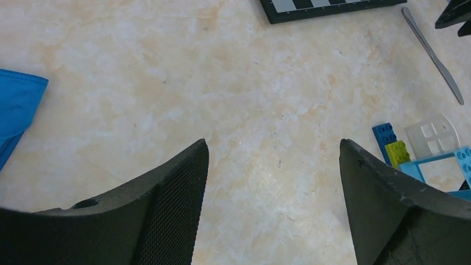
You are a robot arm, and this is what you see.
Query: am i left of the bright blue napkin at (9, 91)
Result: No.
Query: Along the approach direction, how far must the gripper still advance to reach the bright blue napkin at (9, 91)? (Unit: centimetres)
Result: About 11.5 cm along the axis.
